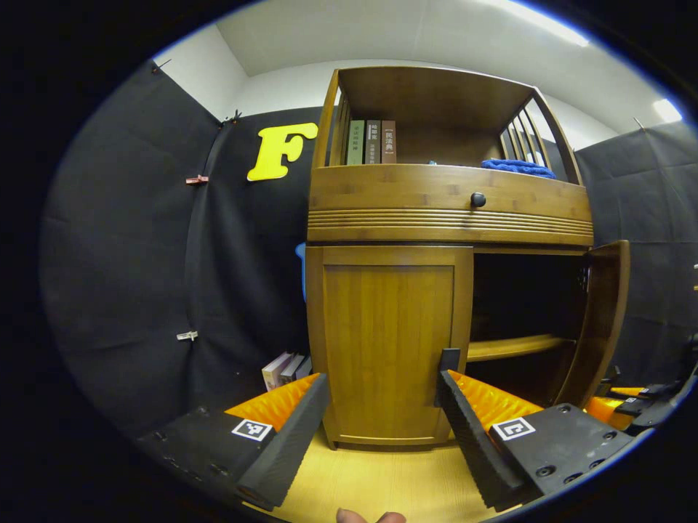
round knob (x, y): (478, 199)
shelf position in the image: (512, 347)
